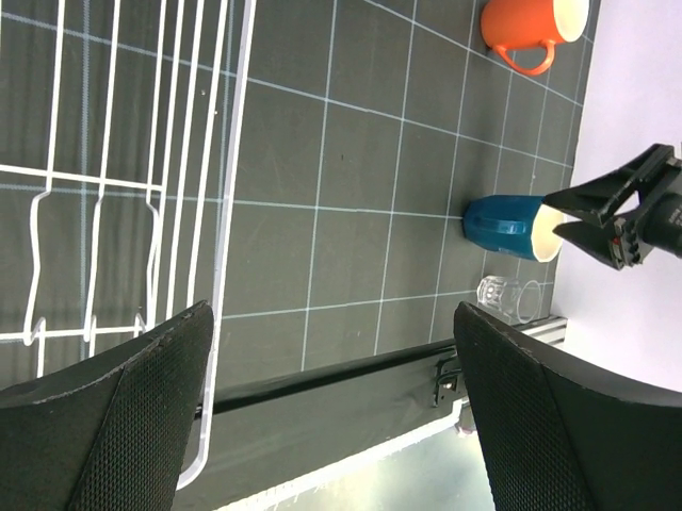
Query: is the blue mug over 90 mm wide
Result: nope
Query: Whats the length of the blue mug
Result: approx. 113 mm
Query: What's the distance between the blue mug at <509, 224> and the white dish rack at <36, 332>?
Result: approx. 482 mm
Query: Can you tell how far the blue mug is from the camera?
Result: approx. 508 mm
